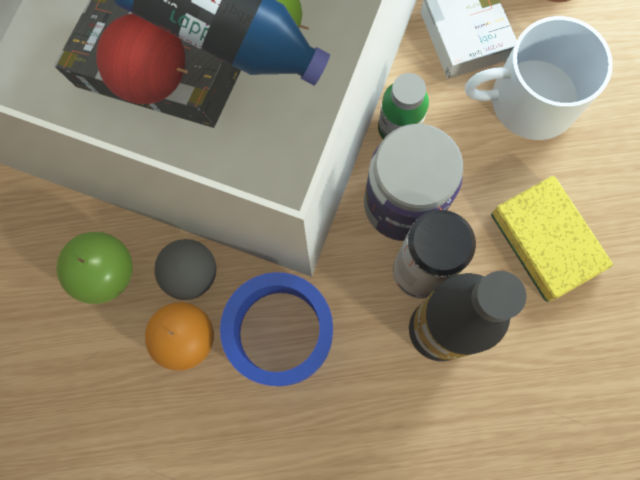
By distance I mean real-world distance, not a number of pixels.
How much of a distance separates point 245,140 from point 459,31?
241mm

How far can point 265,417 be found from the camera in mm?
617

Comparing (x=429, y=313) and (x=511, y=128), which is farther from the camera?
(x=511, y=128)

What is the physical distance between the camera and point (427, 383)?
622mm

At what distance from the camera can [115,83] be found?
562mm

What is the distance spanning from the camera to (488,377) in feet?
2.04

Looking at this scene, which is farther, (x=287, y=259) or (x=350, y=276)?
(x=350, y=276)

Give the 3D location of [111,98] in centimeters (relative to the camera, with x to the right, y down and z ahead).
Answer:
(-21.5, -14.6, 68.7)

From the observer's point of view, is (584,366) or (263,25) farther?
(584,366)

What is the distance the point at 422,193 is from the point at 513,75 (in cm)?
16.1

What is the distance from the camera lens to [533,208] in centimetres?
63.0

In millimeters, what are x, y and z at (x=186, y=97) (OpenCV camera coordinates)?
(-122, -130, 610)

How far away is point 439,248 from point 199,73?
278 mm

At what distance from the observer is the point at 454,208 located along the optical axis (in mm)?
660

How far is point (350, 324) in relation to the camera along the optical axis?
0.64m

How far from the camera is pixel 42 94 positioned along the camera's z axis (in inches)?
27.14

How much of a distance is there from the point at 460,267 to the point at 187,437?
29.9 centimetres
